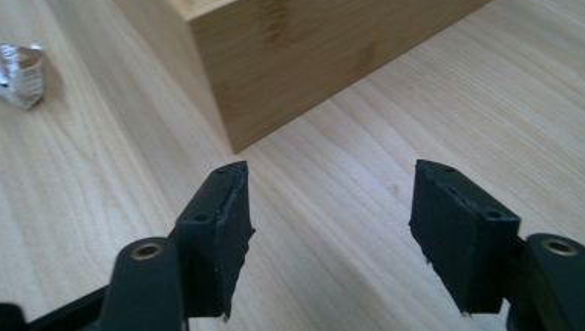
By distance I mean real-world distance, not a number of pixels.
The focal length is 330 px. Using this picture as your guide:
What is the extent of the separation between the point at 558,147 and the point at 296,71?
0.433 ft

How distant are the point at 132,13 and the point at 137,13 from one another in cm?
1.8

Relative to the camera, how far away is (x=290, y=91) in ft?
0.50

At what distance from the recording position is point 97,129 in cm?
17.3

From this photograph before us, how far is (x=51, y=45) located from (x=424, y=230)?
0.24 m

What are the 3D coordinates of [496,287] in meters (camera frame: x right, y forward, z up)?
(0.044, 0.070, -0.026)

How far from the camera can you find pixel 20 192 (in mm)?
157

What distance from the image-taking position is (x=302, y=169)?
15.6 centimetres

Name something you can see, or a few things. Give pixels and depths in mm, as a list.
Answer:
- crumpled packet (13, 72): 170 mm

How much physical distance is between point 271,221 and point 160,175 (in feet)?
0.19

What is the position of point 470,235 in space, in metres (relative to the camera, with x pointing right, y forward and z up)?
(0.038, 0.069, -0.015)

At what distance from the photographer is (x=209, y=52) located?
0.11 m

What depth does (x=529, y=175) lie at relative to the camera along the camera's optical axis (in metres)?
0.15

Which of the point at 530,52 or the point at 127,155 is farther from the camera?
the point at 530,52

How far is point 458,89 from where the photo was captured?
0.18m

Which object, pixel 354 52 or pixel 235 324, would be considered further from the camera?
pixel 354 52

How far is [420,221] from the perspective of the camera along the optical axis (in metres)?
0.09

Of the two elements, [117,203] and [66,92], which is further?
[66,92]
